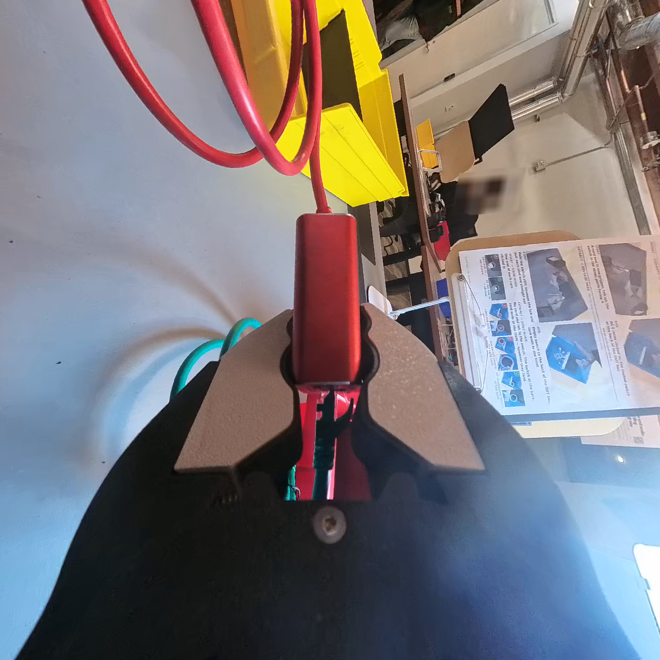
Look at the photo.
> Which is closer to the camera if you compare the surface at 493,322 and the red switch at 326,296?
red switch at 326,296
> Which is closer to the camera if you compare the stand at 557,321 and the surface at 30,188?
surface at 30,188
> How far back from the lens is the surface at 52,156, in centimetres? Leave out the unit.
13.4
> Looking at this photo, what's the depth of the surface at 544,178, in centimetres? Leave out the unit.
399.3
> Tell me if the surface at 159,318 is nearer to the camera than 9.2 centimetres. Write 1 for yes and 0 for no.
0
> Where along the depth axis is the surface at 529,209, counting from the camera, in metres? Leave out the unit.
4.032
